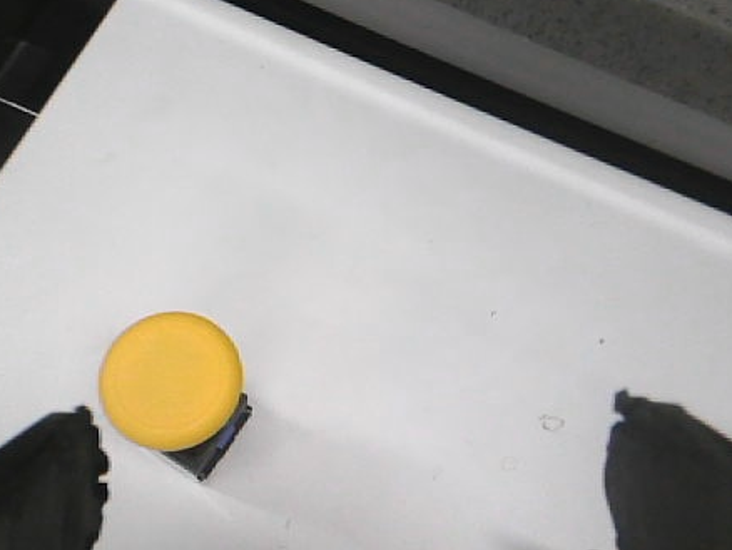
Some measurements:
The surface at (269, 463) has a depth from the camera of eleven inches.
The surface at (731, 296) has a depth from the camera of fourteen inches.
The surface at (413, 253) has a depth from the camera of thirteen inches.
The surface at (141, 535) has a depth from the camera of eleven inches.
The surface at (535, 99) has a depth from the camera of fourteen inches.
The surface at (219, 209) has a depth from the camera of thirteen inches.
In camera coordinates, the surface at (336, 101) has a depth of fourteen inches.
The surface at (219, 209) lies at a distance from the surface at (535, 99) of about six inches.
